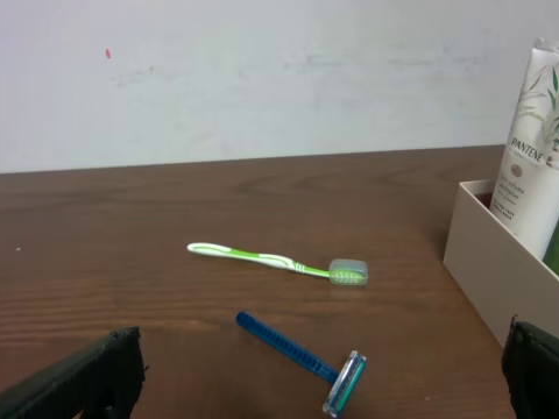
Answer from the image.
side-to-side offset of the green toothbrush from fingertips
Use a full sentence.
To line the gripper up with the green toothbrush, it needs to move 3.1 cm right.
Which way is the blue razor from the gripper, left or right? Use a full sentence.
The lateral correction needed for the blue razor is to the right.
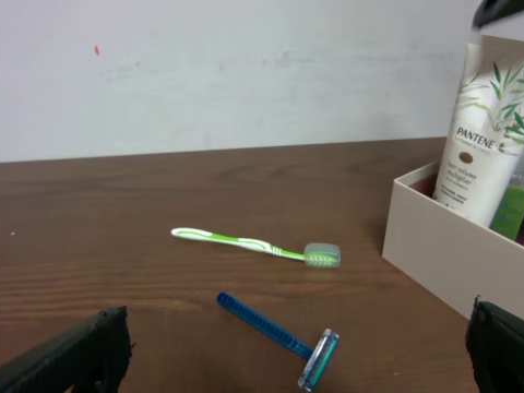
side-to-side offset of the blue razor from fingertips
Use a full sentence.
To line the gripper up with the blue razor, it needs to move 1.9 cm right.
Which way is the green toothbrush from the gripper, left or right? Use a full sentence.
The lateral correction needed for the green toothbrush is to the right.
